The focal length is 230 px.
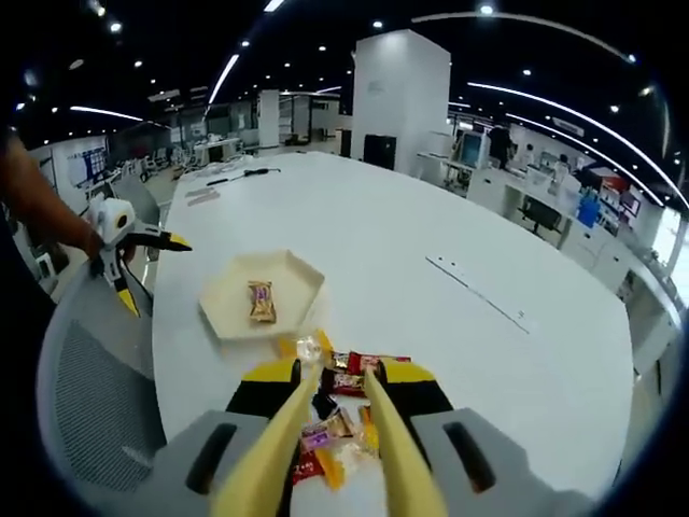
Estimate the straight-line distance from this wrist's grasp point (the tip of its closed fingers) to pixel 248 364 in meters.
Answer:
0.21

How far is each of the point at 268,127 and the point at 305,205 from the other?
19.757 feet

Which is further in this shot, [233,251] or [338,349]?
[233,251]

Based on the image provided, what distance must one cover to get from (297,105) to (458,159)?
206.44 inches

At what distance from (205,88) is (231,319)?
7141 mm

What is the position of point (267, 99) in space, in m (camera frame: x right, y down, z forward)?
(-1.993, -4.425, 4.813)

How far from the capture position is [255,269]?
428 millimetres

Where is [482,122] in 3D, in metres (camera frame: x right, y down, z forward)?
(4.013, -3.940, 4.576)

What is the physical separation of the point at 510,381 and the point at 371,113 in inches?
131.73

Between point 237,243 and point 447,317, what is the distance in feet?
1.60

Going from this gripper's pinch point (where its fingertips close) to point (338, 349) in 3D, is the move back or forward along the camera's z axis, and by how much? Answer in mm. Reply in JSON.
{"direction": "forward", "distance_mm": 174}

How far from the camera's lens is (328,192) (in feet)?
2.81

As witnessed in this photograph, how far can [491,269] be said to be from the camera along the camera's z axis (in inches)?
18.55

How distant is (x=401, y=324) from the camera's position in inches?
13.42

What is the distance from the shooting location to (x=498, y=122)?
4.22 meters

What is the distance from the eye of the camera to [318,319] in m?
0.35

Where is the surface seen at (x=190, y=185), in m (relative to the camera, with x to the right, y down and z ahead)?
(-0.844, -0.426, 1.021)

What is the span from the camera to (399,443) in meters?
0.05

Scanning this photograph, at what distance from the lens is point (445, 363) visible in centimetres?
27.8

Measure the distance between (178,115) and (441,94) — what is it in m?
6.53

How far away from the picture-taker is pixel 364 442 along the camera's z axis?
0.609 ft

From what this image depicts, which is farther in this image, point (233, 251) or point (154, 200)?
point (154, 200)

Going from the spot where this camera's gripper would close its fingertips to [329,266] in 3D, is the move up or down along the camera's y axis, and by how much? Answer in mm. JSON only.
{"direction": "up", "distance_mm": 46}

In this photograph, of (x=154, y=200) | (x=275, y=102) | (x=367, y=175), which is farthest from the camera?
(x=275, y=102)

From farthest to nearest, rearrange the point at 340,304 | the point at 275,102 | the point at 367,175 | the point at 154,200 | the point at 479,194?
the point at 275,102 → the point at 479,194 → the point at 154,200 → the point at 367,175 → the point at 340,304

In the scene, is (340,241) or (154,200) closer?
(340,241)

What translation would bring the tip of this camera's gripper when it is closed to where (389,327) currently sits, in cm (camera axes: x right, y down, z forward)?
(6.4, 4.7, 20.8)
